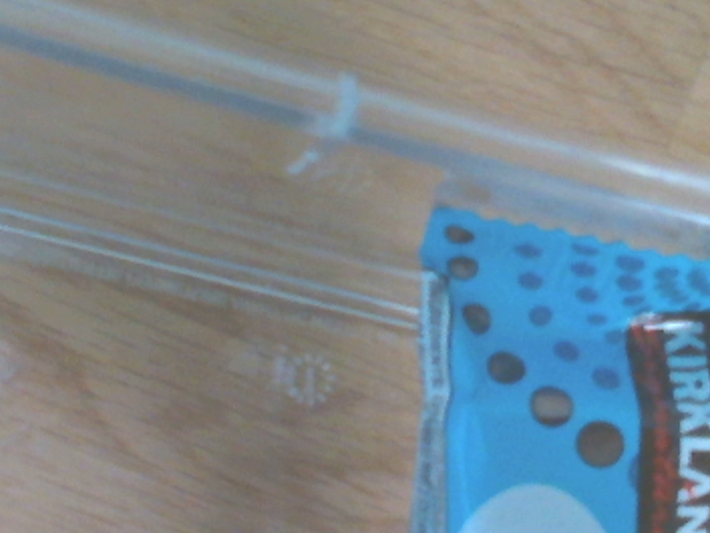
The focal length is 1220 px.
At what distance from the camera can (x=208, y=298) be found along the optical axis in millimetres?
180

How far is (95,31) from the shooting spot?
0.174m

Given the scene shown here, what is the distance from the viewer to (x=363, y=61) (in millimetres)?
186

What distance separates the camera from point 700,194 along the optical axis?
202mm

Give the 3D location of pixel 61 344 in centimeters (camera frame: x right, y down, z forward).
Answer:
(-4.3, 1.1, 17.5)

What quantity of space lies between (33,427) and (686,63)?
117 millimetres

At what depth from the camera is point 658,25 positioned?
0.652ft

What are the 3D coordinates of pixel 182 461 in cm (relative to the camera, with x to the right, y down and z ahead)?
(-2.6, 2.9, 18.0)

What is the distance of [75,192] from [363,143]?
44 mm

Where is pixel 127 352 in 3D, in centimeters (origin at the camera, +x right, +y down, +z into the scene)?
(-3.3, 1.3, 17.7)

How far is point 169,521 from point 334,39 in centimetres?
7.6

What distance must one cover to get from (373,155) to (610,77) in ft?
0.134

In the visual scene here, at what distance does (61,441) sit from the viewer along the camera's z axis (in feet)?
0.574

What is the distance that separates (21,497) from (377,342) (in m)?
0.057

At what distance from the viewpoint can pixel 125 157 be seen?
176mm

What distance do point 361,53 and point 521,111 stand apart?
0.027 m

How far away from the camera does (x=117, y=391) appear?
17.7 centimetres

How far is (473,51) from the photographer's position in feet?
0.625
